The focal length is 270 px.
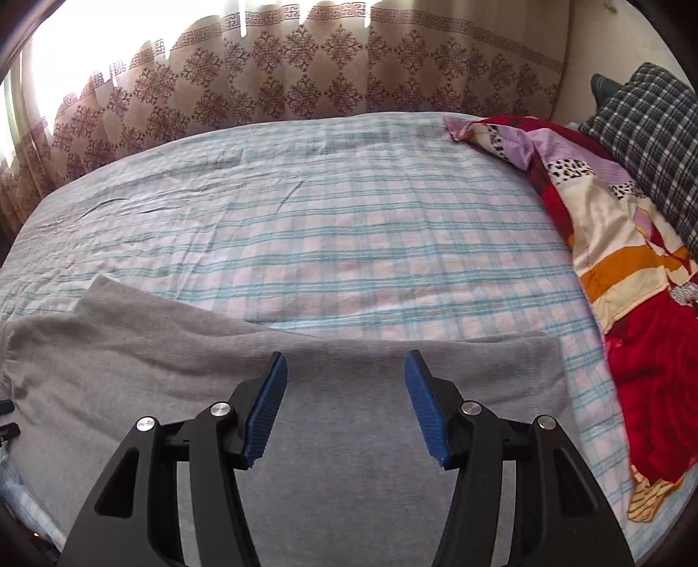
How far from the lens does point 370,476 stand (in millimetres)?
127

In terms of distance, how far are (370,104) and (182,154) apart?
0.541m

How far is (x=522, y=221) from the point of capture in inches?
10.72

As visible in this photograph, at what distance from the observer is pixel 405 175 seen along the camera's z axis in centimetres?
33.8

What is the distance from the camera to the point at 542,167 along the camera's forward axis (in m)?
0.236

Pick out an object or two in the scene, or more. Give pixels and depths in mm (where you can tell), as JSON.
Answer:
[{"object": "brown patterned curtain", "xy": [284, 87], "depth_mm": 600}, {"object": "pants", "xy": [332, 436], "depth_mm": 145}, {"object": "red patterned quilt", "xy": [632, 305]}, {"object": "checked bedsheet", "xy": [349, 244], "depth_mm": 261}, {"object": "dark plaid pillow", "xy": [654, 140]}]

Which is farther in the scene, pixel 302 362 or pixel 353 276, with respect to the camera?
pixel 353 276

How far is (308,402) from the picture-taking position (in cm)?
15.9

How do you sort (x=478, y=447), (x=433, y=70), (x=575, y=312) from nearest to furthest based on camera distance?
(x=478, y=447) → (x=575, y=312) → (x=433, y=70)

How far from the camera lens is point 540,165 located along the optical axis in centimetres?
24.1

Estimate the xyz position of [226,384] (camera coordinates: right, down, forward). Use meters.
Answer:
(-0.084, 0.068, 0.167)

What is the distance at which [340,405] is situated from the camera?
15.7 centimetres

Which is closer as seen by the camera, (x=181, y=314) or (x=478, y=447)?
(x=478, y=447)

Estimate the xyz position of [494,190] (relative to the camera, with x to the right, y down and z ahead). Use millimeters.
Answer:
(204, -133, 310)

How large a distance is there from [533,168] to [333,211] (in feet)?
0.879

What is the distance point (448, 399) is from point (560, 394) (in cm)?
13.2

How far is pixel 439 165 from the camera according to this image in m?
0.355

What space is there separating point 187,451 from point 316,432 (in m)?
0.101
